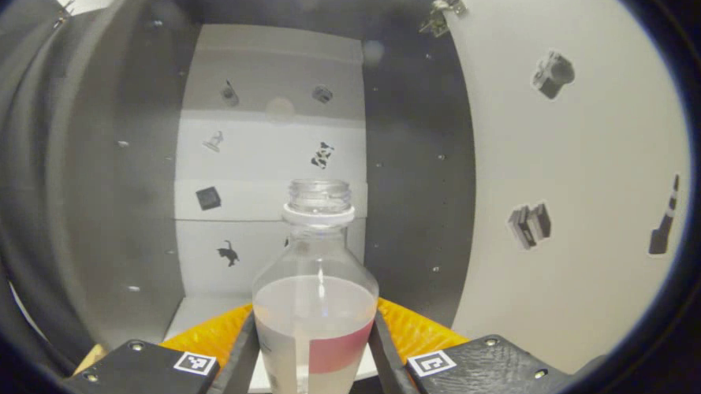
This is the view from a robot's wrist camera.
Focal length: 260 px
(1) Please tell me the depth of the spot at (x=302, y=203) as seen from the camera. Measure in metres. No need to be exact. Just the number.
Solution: 0.10
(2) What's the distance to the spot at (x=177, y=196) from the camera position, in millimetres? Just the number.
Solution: 367
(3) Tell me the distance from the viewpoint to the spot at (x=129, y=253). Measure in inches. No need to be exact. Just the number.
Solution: 7
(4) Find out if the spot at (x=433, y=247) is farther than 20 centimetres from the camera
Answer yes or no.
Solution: Yes.
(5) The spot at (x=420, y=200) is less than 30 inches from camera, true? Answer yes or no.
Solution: Yes.
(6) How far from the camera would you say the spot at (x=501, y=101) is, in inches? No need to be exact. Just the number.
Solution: 8
